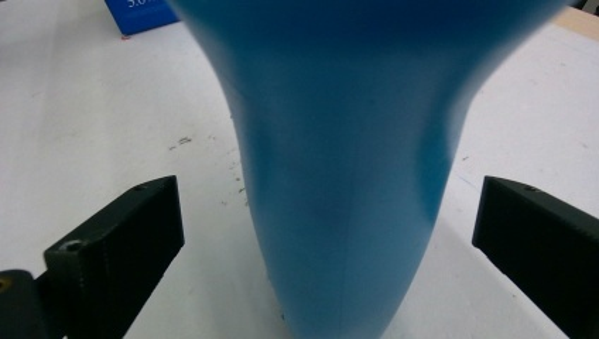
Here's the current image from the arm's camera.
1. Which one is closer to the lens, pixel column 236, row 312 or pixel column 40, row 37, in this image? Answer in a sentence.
Out of pixel column 236, row 312 and pixel column 40, row 37, closest to the camera is pixel column 236, row 312.
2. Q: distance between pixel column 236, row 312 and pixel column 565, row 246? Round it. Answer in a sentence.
In the real scene, pixel column 236, row 312 and pixel column 565, row 246 are separated by 13 centimetres, point to point.
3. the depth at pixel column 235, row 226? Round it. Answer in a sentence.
Relative to the camera, pixel column 235, row 226 sits at a depth of 17 centimetres.
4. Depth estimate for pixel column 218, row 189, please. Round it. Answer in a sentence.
From the look of it, pixel column 218, row 189 is 19 centimetres from the camera.
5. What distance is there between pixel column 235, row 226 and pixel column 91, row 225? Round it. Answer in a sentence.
From pixel column 235, row 226 to pixel column 91, row 225 it is 11 centimetres.
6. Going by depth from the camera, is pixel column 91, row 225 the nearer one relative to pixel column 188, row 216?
yes
